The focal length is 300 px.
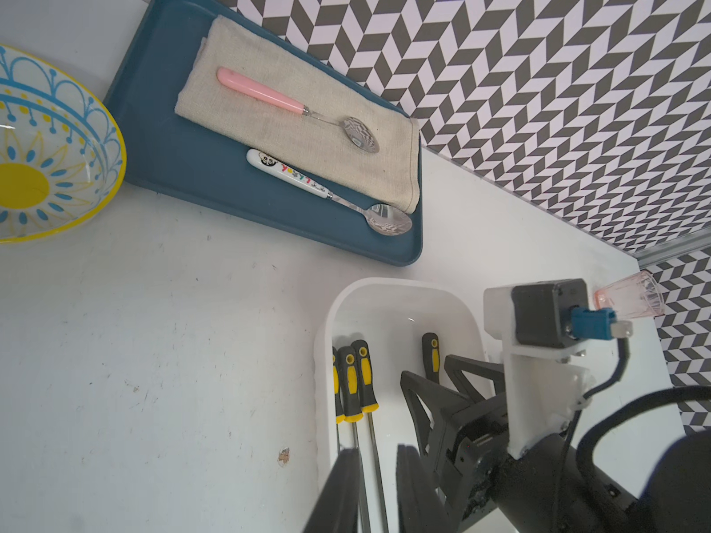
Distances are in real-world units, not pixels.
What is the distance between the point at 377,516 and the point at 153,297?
10.26 inches

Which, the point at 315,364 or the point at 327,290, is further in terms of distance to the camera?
the point at 327,290

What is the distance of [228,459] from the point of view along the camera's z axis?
0.227 metres

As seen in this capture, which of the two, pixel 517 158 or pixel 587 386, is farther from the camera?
pixel 517 158

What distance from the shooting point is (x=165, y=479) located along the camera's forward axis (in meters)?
0.206

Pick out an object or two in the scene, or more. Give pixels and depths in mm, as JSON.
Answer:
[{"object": "patterned bowl", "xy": [14, 185], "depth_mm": 221}, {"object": "cloth", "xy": [282, 131], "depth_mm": 338}, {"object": "blue tray", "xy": [170, 152], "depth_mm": 284}]

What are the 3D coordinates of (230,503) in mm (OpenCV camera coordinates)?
(-95, 168, 218)

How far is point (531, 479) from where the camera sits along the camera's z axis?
0.505 feet

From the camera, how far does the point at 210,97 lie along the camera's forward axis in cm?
30.9

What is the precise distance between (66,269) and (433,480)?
0.295 metres

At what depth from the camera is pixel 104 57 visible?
0.289 meters

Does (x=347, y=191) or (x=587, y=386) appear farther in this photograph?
(x=347, y=191)

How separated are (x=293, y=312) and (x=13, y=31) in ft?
1.054

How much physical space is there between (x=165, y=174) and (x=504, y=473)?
13.28 inches

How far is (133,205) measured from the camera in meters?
0.257

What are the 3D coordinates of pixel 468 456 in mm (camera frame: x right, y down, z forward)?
(64, 101, 164)

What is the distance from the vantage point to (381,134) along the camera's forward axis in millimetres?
415

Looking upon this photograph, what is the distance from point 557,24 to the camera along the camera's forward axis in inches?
13.51
